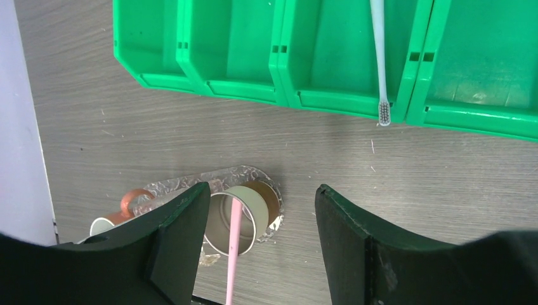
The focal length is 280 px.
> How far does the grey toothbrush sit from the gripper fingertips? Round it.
about 0.16 metres
